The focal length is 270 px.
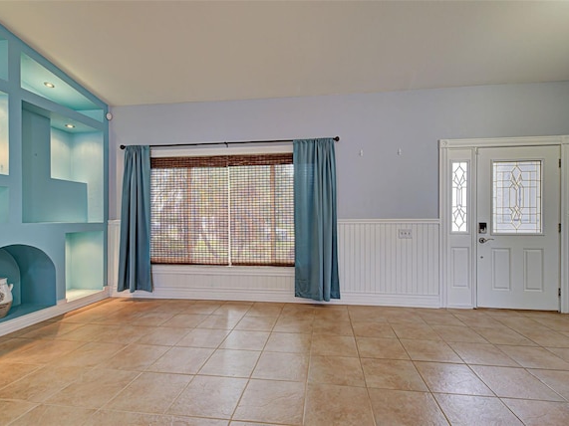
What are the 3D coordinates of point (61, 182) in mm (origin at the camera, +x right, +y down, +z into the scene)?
(-3137, -426, 3739)

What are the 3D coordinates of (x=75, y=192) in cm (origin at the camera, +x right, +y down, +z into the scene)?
(-307, -30, 391)

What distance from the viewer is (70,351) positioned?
7.78 feet

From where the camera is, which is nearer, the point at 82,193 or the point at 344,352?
the point at 344,352

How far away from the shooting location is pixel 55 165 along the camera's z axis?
394 centimetres

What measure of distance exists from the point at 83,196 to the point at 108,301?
160cm

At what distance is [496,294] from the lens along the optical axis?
3.40 m

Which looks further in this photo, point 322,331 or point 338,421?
point 322,331

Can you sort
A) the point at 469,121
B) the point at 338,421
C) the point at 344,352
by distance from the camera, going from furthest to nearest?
the point at 469,121 > the point at 344,352 > the point at 338,421

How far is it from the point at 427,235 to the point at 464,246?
471mm

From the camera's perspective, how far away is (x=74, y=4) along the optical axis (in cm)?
255

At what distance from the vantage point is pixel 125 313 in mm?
3368

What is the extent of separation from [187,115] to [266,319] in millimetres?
3016

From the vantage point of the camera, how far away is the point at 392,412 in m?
1.62

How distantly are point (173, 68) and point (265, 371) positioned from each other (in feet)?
11.4

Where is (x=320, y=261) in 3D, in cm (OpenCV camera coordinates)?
(47, 63, 349)

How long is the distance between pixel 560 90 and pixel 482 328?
3.10m

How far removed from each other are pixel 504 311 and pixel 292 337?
2.77 m

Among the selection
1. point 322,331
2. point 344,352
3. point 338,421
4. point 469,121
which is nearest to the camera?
point 338,421

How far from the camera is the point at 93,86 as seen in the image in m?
3.62

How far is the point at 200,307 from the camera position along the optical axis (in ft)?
11.7

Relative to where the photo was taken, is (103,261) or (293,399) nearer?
(293,399)

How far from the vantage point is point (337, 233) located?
11.8 feet
